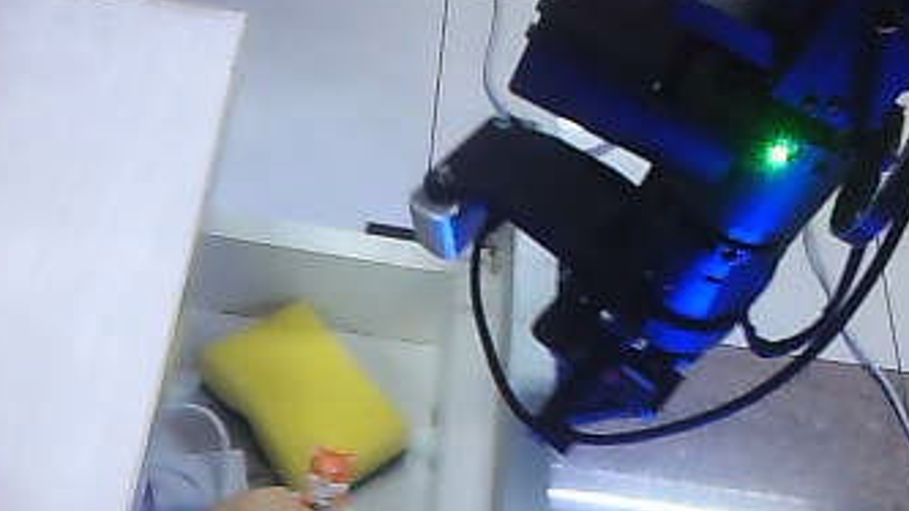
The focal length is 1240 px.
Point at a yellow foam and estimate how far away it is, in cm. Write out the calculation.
Position in the image: (287, 375)
Edges: (257, 438), (353, 358)
Apparent span = sqrt((353 - 257)^2 + (438 - 358)^2) = 125 px
True span: about 6.9 cm
Distance = focal length * true span / apparent span = 1240 * 6.9 / 125 = 68.4 cm
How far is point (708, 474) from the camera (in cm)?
142.8
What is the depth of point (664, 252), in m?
0.436
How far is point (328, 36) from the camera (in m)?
1.766
